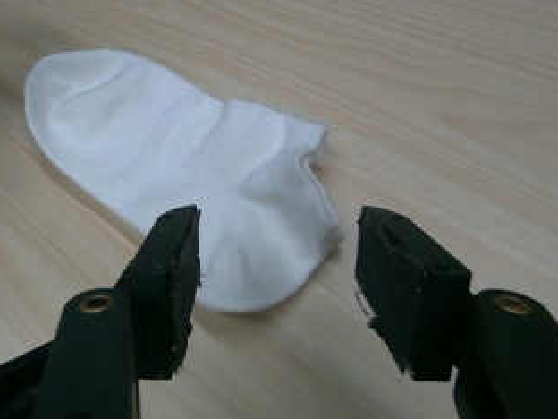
- depth reading for point (235, 384): 140 millimeters.
- depth to point (83, 61): 219 millimeters.
- depth at point (542, 144): 187 millimeters.
- distance between point (542, 144) and point (235, 384): 171 millimeters.
- more remote of point (515, 251) and point (86, 111): Point (86, 111).
- distance from camera to point (8, 18): 267 millimeters.
- line length point (86, 111) to point (8, 18): 142 millimeters.
- distance camera to point (247, 333): 149 millimeters.
